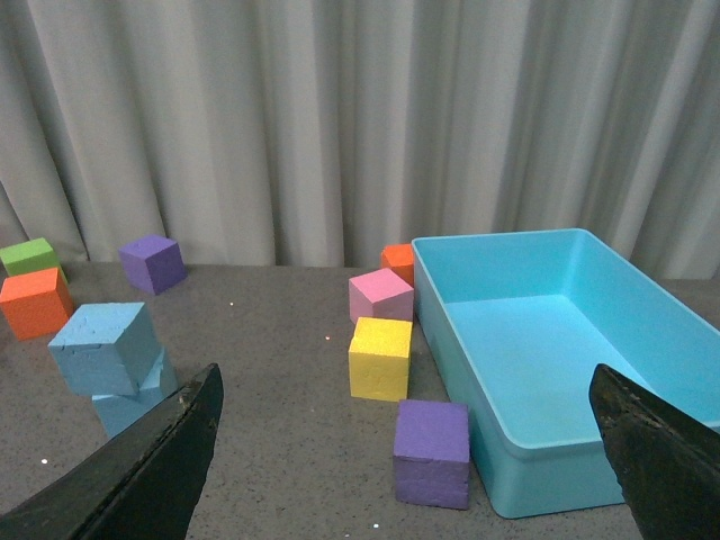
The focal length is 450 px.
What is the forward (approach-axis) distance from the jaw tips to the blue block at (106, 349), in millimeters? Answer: 206 millimeters along the approach axis.
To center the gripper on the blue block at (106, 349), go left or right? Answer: Left, judging by the image.
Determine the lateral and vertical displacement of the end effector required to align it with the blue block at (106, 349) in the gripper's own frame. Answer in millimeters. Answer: Go 215 millimeters to the left and 163 millimeters down.
